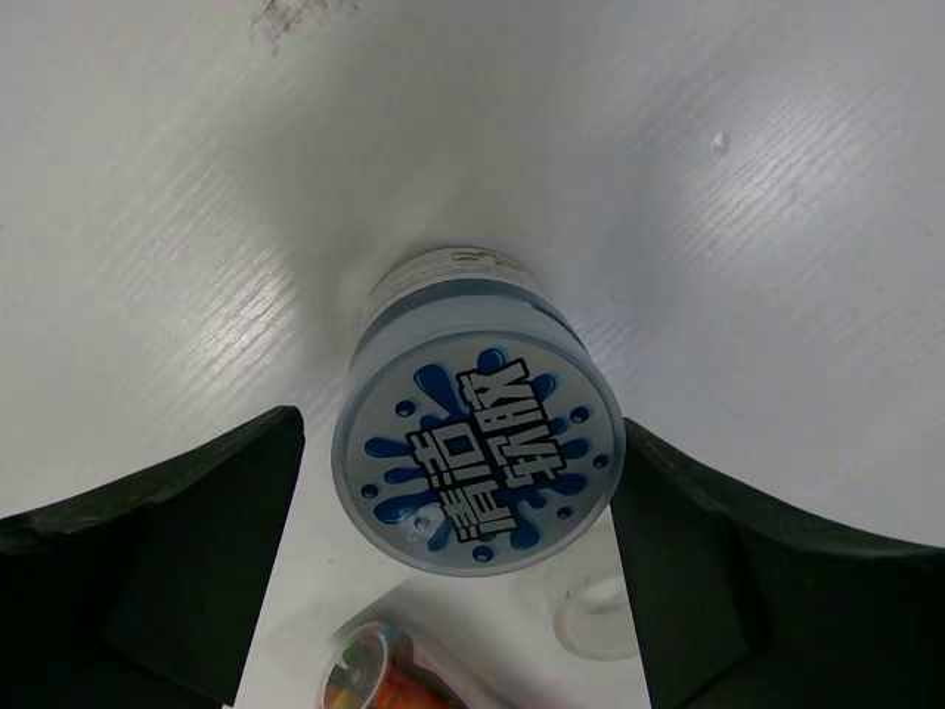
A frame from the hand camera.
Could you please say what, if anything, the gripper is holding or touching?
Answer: A round tub with blue splashes and Chinese characters on its lid is between the gripper's fingers, and it appears to be touching them.
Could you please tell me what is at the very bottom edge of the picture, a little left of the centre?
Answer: A clear-rimmed container with colourful contents
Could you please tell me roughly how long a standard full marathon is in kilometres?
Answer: About 42.2 kilometres
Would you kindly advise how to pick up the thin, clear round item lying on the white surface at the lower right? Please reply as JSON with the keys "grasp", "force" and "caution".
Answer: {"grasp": "pinch it by opposite edges", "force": "light", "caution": "it is see-through, so check where its edges are before closing the gripper"}
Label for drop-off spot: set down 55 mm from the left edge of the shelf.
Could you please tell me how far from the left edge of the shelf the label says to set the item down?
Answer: The label says to set it down 55 mm from the left edge of the shelf.
